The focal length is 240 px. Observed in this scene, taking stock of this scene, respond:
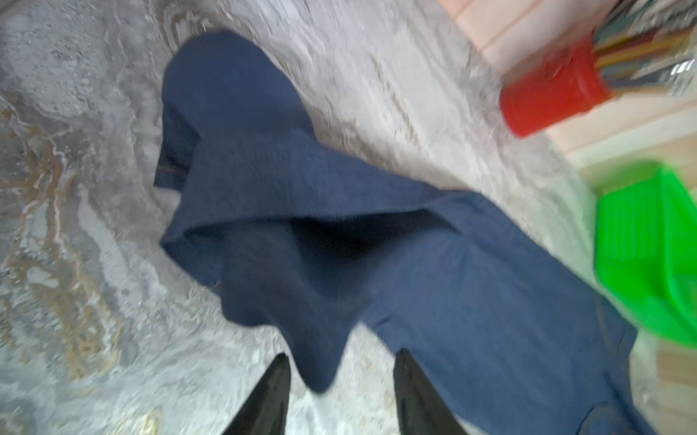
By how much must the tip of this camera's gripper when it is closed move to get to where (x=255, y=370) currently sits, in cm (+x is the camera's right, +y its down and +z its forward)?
(-6.7, 5.8, 10.1)

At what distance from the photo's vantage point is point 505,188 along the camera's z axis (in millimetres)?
382

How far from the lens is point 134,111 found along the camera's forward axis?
0.18 m

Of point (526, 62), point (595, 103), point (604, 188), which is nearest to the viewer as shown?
point (595, 103)

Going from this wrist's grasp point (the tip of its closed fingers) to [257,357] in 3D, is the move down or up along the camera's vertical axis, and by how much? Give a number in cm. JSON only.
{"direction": "down", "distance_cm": 4.9}

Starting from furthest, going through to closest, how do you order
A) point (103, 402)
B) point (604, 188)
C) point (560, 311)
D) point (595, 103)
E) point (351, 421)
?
point (604, 188), point (560, 311), point (595, 103), point (351, 421), point (103, 402)

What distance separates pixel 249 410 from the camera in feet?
0.22

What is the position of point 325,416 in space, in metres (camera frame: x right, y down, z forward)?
(-0.014, 0.157, 0.214)

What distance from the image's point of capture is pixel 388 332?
0.25 m

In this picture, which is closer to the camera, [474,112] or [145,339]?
[145,339]

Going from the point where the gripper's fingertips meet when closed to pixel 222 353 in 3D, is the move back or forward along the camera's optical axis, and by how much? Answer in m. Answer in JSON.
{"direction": "forward", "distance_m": 0.093}

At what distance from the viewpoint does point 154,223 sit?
7.06 inches

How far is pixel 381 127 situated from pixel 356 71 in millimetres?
66

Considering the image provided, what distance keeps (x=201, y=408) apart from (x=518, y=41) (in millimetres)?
610

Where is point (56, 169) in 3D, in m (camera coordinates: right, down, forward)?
(-0.187, -0.035, 0.160)

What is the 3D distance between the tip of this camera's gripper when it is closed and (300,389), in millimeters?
144

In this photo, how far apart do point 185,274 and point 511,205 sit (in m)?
0.44

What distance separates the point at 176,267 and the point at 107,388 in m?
0.08

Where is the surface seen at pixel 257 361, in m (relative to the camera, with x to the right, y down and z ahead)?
(-0.068, 0.103, 0.196)

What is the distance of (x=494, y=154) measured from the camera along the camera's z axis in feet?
1.25

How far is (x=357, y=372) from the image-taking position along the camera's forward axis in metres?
0.23

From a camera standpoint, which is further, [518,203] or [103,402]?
[518,203]

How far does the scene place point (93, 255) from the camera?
0.16 metres

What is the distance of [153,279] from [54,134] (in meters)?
0.11

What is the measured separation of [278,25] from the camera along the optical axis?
0.807 feet

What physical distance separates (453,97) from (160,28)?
0.35 meters

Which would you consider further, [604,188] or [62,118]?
[604,188]
